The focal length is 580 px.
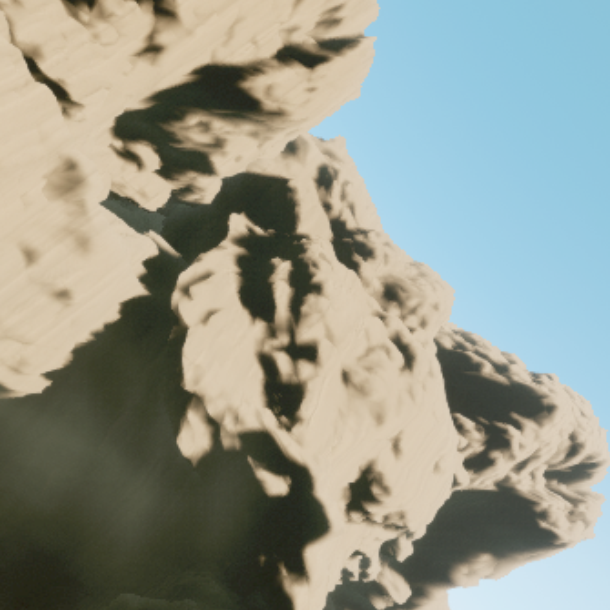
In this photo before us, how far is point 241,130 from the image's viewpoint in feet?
133

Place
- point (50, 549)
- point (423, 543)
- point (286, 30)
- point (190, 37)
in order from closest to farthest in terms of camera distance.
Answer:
point (50, 549)
point (190, 37)
point (286, 30)
point (423, 543)

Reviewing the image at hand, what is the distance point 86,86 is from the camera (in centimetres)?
2689

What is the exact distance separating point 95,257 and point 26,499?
1326 centimetres

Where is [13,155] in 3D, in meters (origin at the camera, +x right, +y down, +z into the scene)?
(-12.90, -6.60, 24.35)

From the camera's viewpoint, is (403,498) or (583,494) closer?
(403,498)

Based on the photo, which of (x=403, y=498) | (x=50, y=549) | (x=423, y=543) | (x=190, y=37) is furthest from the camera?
(x=423, y=543)

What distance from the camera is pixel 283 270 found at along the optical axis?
4377 centimetres

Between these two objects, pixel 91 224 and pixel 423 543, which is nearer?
pixel 91 224

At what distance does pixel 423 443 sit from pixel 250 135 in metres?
25.6

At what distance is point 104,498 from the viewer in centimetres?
3055

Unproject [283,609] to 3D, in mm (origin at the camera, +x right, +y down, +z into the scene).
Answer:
(-1227, 15471, 29118)

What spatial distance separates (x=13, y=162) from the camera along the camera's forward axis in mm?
24405

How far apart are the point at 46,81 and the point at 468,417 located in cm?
4973

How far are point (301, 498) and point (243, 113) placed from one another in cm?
2428

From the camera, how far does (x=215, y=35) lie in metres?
32.6

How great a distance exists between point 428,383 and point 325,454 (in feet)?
44.0

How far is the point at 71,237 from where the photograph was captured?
28.5 m

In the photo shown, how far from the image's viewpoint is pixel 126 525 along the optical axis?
98.6ft

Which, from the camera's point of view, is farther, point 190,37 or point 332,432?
point 332,432

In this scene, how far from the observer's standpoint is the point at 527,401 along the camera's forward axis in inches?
2477

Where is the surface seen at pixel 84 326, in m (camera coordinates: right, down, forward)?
(-12.12, 1.20, 30.40)

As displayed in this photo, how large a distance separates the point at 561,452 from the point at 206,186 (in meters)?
47.6
